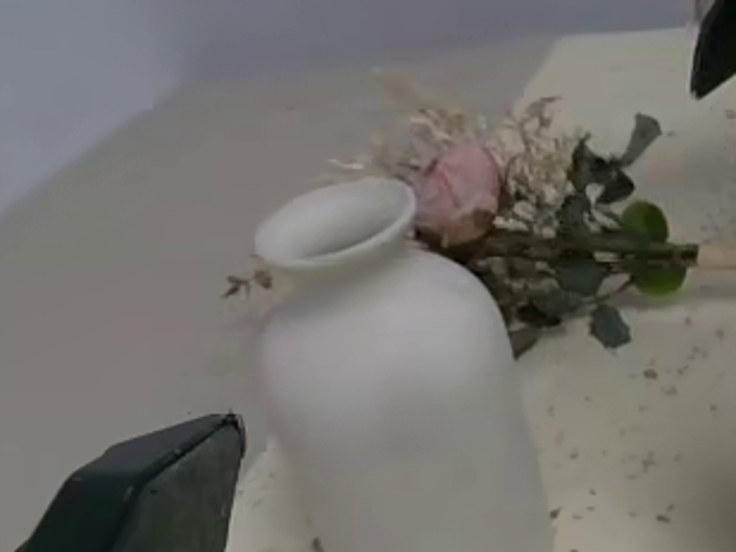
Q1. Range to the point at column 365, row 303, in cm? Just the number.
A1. 25.6

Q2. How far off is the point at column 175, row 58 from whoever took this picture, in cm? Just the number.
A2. 93.6

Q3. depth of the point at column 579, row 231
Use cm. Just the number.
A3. 40.0

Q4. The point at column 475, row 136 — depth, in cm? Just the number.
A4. 40.8

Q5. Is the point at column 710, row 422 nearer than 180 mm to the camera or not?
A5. No.

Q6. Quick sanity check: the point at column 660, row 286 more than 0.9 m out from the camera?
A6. No.

